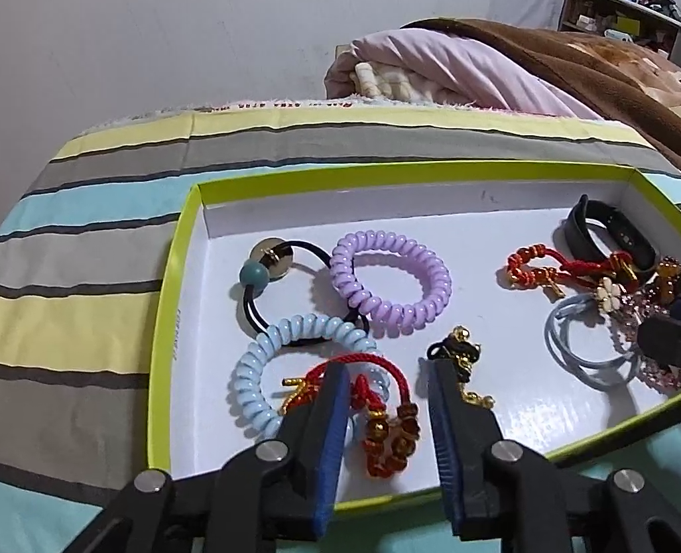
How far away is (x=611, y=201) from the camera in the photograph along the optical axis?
23.1 cm

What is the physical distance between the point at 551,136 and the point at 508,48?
1.000 ft

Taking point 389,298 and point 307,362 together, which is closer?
point 307,362

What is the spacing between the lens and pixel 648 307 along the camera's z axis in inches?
6.48

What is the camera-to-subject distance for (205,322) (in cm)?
16.7

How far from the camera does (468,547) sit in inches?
4.15

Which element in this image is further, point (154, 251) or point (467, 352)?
point (154, 251)

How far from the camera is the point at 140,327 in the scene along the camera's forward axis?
0.17 meters

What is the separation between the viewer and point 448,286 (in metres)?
0.17

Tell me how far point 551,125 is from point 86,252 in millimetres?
384

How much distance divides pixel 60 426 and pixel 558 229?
0.27 m

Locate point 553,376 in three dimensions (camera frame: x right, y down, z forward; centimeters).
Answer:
(8.6, 4.2, 14.8)

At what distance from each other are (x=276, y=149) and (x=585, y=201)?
20.4cm

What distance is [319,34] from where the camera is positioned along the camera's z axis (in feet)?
3.75

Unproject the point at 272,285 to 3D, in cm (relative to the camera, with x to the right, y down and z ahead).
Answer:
(-3.1, 0.4, 18.2)

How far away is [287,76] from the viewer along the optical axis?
118.5cm

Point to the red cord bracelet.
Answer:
(381, 422)

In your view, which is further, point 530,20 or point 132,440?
point 530,20
